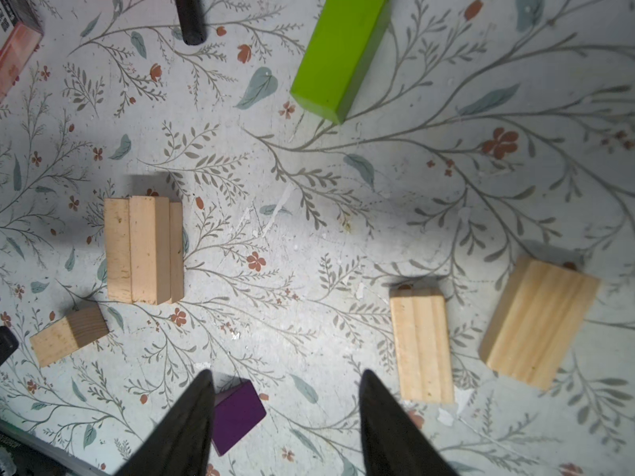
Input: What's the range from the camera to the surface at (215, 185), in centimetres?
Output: 19.6
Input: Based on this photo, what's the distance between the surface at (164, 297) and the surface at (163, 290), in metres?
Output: 0.005
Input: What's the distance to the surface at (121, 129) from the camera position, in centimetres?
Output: 20.7
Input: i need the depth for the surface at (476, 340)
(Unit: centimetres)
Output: 17.2
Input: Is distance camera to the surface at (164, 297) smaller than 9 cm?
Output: no
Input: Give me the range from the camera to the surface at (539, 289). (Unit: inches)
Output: 5.9
